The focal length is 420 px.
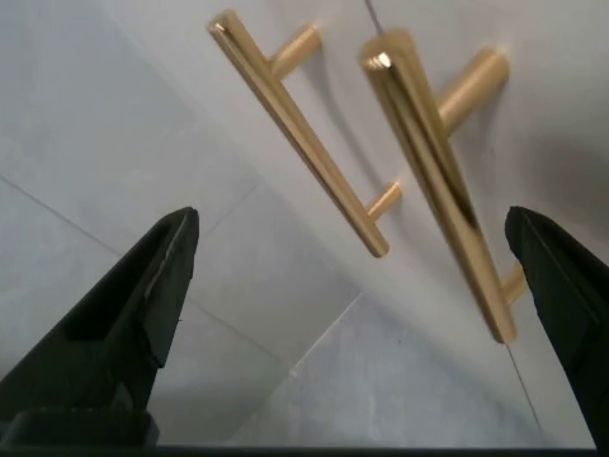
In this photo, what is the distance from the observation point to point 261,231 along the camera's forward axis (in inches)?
27.68

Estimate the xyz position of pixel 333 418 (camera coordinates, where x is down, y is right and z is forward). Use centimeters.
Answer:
(34.8, 5.3, 75.8)

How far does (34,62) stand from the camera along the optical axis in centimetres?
46.7

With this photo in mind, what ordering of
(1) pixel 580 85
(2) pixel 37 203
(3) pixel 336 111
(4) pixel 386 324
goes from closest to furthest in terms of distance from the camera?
(1) pixel 580 85 < (3) pixel 336 111 < (2) pixel 37 203 < (4) pixel 386 324

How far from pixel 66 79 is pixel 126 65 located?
0.220ft

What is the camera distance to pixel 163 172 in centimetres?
58.3

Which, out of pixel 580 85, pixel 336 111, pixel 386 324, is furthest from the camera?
pixel 386 324

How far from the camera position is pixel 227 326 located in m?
0.754

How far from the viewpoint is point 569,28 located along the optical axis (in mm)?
97

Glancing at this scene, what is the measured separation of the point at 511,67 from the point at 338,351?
76.2 centimetres

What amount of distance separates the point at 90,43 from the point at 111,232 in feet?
0.795

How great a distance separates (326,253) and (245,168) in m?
0.234

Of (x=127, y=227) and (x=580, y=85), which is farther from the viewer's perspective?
(x=127, y=227)

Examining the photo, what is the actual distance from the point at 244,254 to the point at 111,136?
10.79 inches

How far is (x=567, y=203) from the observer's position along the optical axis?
0.474 ft

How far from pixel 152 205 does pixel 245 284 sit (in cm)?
22.0

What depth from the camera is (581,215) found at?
143mm

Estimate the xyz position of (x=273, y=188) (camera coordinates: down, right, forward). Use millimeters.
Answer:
(-64, -48, 664)

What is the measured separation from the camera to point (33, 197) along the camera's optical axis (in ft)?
1.721

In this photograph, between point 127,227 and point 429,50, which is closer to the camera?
point 429,50

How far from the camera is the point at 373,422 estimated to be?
0.717 metres

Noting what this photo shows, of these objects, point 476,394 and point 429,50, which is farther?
point 476,394

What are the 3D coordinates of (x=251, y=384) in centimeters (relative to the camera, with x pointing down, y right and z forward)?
(31.4, -10.5, 84.4)
